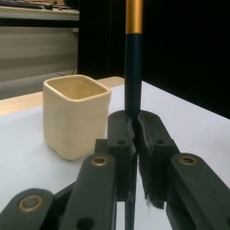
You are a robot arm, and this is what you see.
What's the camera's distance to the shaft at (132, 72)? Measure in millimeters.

The depth is 83 millimeters.

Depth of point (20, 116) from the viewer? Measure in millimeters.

That's 410 millimeters.

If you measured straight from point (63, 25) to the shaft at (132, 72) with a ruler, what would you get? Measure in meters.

roughly 1.304 meters

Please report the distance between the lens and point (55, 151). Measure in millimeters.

Point (55, 151) sits about 340 millimeters away.

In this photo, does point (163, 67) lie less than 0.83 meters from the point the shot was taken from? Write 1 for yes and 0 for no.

0

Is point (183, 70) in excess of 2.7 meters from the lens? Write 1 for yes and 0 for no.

0

